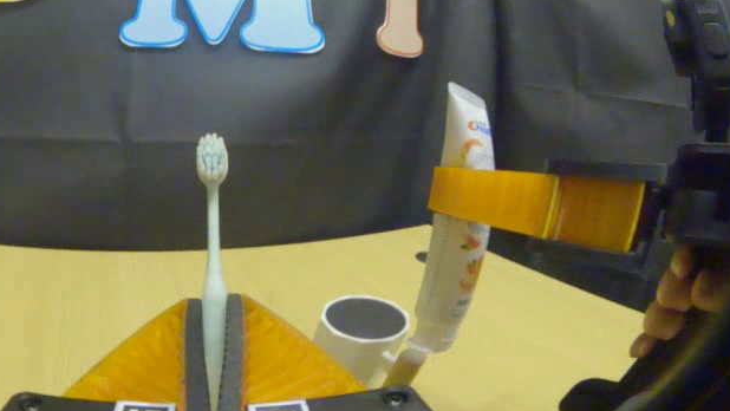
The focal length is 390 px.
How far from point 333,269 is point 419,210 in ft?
1.669

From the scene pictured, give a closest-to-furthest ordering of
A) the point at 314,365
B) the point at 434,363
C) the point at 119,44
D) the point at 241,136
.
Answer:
the point at 314,365 → the point at 434,363 → the point at 119,44 → the point at 241,136

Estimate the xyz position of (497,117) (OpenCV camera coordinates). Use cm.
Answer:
(44.2, -27.8, 113.2)

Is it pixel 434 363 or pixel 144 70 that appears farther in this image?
pixel 144 70

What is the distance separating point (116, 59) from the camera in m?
0.537

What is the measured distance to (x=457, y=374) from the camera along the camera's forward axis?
1.315 ft

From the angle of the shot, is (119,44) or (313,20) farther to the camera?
(313,20)

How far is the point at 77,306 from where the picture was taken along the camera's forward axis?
0.356 meters

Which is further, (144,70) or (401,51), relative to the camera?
(401,51)

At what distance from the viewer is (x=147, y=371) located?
0.082 meters

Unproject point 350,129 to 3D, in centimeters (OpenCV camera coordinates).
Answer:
(-3.1, -19.7, 86.4)

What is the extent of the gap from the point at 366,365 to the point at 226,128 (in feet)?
1.915

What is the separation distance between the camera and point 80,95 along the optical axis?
20.34 inches

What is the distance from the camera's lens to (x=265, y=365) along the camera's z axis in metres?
0.097

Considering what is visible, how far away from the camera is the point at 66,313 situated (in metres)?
0.334

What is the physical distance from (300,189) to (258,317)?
0.722 m

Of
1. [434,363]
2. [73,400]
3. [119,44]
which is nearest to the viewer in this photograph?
[73,400]

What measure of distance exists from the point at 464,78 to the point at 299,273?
2.559 ft

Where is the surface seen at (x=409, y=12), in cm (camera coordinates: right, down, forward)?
(15.7, -54.3, 87.4)

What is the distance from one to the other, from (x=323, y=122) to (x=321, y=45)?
0.194 metres

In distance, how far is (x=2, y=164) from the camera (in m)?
0.457

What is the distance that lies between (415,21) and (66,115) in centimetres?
87.4

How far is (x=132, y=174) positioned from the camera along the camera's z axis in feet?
2.037
